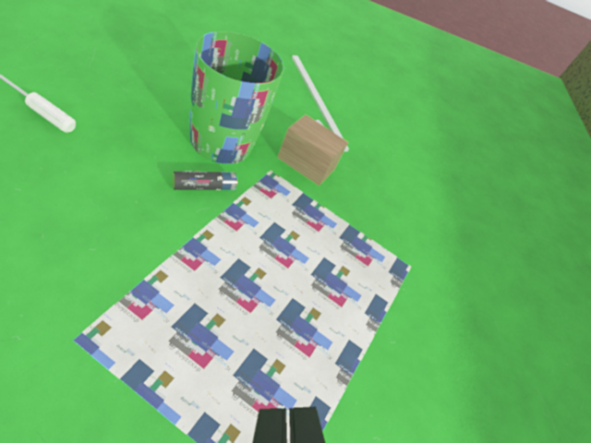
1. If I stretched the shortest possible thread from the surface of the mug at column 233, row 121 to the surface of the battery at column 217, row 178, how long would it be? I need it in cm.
2.6 cm
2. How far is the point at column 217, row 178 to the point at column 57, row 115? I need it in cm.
18.7 cm
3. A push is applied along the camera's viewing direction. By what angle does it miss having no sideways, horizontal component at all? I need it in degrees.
43°
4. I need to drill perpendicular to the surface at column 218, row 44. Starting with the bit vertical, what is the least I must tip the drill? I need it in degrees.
89°
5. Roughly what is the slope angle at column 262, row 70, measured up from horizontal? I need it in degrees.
88°
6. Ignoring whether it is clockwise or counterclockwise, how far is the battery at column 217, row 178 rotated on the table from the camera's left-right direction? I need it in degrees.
16°
